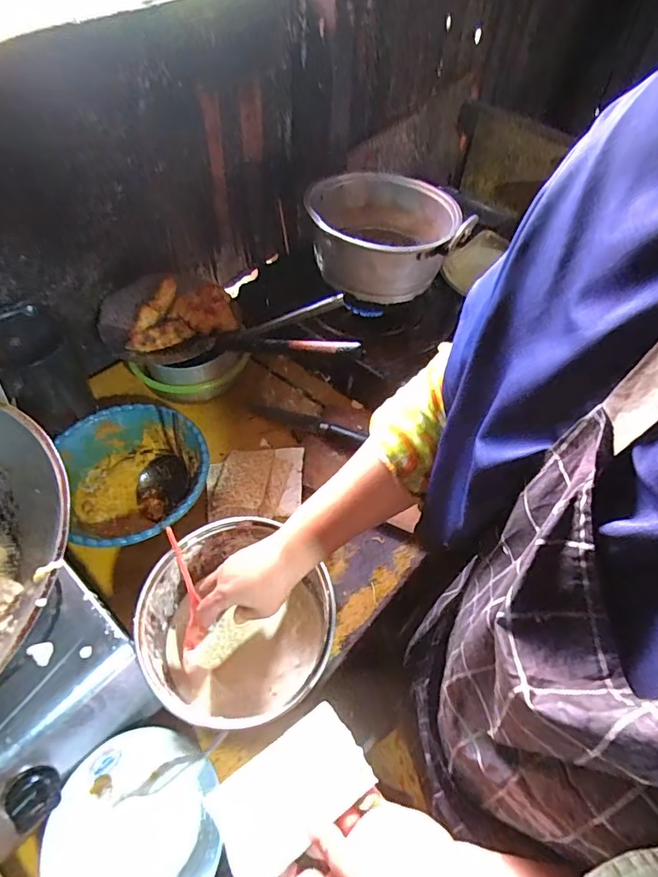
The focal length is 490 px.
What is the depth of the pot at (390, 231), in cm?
80.4
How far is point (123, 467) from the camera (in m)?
0.64
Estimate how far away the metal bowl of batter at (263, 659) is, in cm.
54.3
